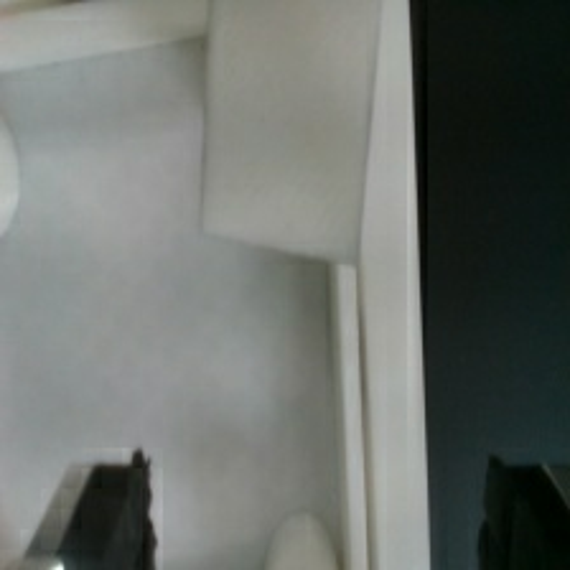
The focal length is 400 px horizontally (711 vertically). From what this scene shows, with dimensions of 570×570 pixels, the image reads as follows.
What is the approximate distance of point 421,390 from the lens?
0.150 m

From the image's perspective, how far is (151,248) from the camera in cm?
16.4

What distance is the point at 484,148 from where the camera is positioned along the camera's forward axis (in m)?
0.170

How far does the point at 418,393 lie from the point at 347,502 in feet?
0.120

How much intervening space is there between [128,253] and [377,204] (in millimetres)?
99

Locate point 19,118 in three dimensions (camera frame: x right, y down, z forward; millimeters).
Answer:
(-103, -35, 154)

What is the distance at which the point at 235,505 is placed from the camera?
0.178 m

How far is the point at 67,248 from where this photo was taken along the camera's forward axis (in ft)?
0.529

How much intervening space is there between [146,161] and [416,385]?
11.5 cm

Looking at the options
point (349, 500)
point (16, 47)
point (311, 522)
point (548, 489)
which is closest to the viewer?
point (548, 489)

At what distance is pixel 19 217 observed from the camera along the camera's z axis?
0.520 feet

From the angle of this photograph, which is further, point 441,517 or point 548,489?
point 441,517

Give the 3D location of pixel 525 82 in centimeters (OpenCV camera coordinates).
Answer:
(9.9, -4.6, 16.8)

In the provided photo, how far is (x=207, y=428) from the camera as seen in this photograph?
17.4 cm

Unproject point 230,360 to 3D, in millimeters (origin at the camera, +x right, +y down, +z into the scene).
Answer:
(-25, 19, 171)

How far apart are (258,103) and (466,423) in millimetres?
147

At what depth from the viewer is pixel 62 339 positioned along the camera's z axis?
0.542ft

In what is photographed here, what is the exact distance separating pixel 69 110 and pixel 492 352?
0.185 metres

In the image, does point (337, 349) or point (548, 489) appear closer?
point (548, 489)

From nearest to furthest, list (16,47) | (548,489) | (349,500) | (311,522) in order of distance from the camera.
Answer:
(548,489)
(16,47)
(349,500)
(311,522)

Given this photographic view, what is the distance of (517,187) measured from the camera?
0.567 feet

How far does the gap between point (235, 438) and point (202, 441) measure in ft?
0.047

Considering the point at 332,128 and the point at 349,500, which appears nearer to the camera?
the point at 332,128
